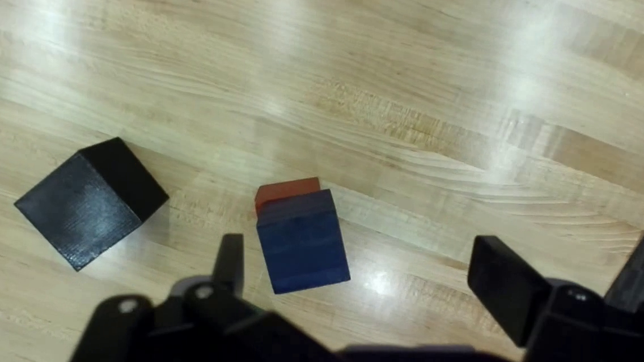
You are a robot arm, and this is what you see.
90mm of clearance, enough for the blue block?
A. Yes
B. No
A
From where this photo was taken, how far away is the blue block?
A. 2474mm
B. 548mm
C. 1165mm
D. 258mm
D
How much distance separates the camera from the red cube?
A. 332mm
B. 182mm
A
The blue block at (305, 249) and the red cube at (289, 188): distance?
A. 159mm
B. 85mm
B
